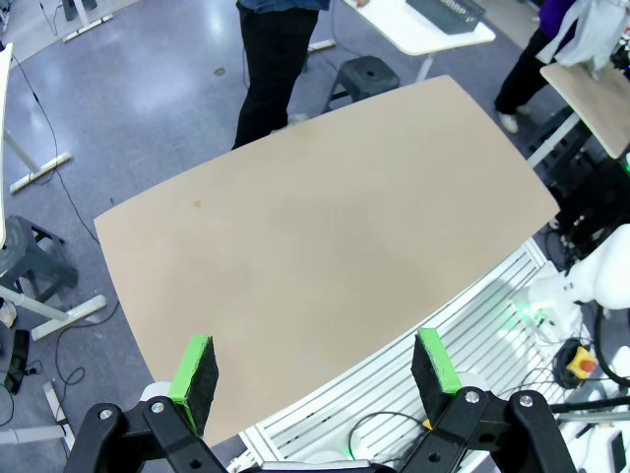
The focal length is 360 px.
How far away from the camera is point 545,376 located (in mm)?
872

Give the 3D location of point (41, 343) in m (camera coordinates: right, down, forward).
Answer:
(-1.420, 0.520, 1.420)

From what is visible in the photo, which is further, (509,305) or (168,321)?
(509,305)

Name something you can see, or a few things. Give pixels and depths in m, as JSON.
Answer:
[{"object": "tan table", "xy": [315, 217], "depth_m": 0.837}]

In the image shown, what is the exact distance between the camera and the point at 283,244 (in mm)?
803

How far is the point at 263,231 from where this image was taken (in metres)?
0.81

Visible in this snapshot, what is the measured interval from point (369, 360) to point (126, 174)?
1.70 m

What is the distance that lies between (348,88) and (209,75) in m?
1.06

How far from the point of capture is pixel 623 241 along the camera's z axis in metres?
0.56

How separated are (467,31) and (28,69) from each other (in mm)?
3380

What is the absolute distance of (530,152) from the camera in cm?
221.0

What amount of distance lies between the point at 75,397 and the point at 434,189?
5.875 feet

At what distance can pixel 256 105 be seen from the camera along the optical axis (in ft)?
4.52

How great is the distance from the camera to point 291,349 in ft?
2.35

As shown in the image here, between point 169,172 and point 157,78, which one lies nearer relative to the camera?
point 169,172

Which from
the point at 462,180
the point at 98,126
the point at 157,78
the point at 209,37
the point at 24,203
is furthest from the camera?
the point at 209,37

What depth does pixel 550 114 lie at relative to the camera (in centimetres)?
243.7

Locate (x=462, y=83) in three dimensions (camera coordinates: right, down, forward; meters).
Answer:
(1.129, -1.227, 2.396)
